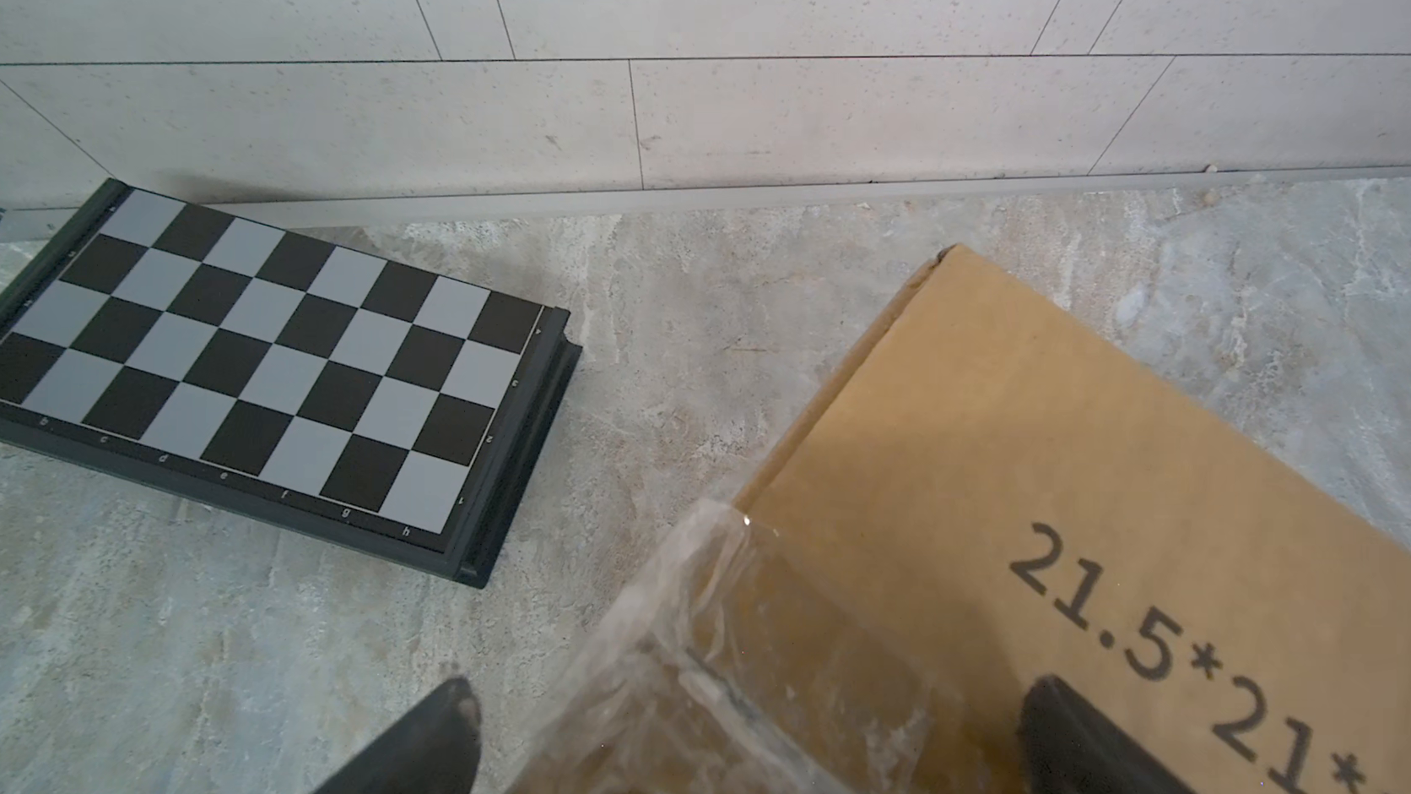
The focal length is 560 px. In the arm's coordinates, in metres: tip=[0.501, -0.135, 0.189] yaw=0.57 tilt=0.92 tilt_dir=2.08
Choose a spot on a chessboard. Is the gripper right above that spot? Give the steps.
Chessboard: at (316, 386)
Spot straight below the gripper: (707, 692)
Offset right in the image: about -0.183 m
Offset up in the image: about 0.118 m
Image right, in the arm's axes = (cos(yaw), sin(yaw)) = (cos(0.57), sin(0.57)) = (0.842, 0.540)
Image up, in the arm's axes = (-sin(yaw), cos(yaw)) = (-0.540, 0.842)
Move = offset right * image right + offset up * image up = -0.183 * (0.842, 0.540) + 0.118 * (-0.540, 0.842) = (-0.218, 0.001) m
Target = tip + move = (0.501, -0.135) + (-0.218, 0.001) = (0.283, -0.134) m
Distance to move = sqrt((-0.218)^2 + 0.001^2) = 0.218 m
Lined up (within 0.02 m)? 0.218 >= 0.02, so no
